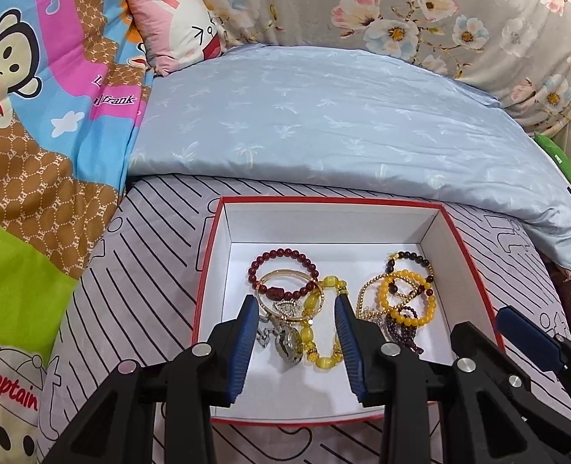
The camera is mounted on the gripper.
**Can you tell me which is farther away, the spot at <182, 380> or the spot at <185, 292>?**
the spot at <185, 292>

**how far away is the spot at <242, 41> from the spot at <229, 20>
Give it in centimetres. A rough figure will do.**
11 cm

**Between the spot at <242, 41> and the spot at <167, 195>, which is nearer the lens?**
the spot at <167, 195>

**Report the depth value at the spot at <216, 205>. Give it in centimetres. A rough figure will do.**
31 cm

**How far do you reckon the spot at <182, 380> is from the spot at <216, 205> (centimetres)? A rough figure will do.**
27 cm

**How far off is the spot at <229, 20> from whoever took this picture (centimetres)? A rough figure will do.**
74 cm

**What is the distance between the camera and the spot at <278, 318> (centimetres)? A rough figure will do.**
21 cm

